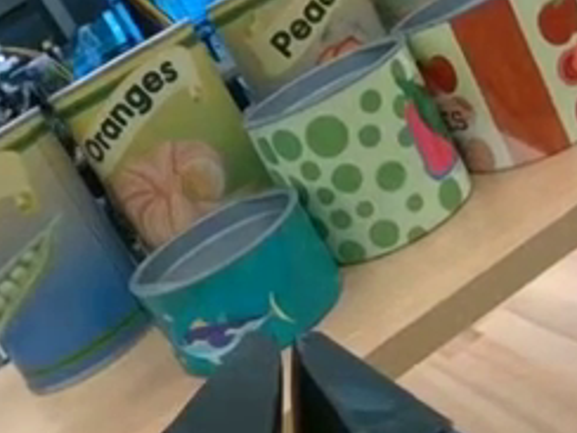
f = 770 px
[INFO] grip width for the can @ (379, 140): 1.9 inches
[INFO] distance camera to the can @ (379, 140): 9.4 inches
